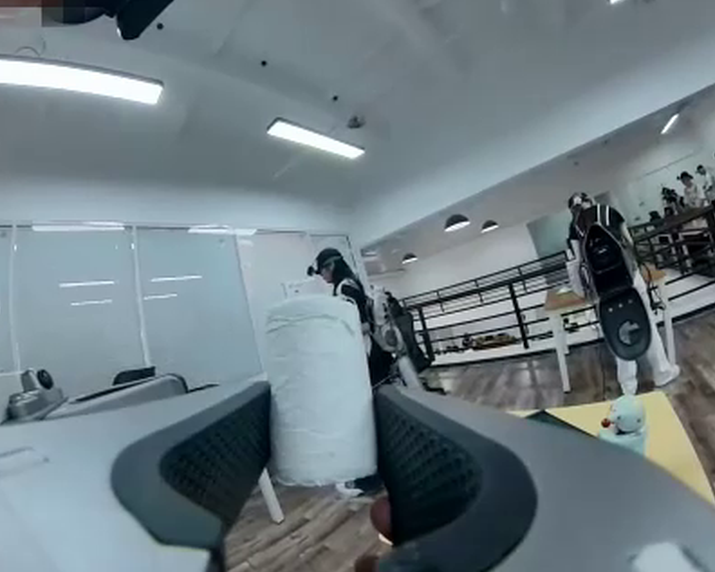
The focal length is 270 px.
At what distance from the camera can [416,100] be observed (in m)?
3.21

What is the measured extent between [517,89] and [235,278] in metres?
3.94

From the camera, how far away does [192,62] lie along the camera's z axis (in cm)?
168.1

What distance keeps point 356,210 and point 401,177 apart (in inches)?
37.72

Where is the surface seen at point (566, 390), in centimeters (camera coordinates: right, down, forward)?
(169.1, 87.8, 193.3)

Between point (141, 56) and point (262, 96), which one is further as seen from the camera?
point (262, 96)

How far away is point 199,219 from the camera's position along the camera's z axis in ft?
8.28

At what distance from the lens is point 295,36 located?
6.090ft

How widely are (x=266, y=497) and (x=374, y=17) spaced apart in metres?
3.83

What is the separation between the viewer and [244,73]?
2007mm

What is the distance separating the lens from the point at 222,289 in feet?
8.37

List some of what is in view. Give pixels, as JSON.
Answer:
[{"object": "toy", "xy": [622, 423]}, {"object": "table", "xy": [654, 448]}, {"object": "white cylindrical roll", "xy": [322, 405]}]

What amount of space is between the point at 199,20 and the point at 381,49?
71.91 inches

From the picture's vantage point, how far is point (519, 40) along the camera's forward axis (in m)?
2.31

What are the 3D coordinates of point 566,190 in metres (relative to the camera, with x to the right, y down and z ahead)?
(5.194, -2.183, 5.701)

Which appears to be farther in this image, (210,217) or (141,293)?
(210,217)

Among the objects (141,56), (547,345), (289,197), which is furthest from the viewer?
(289,197)

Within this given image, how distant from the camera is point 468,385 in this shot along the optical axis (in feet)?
9.28
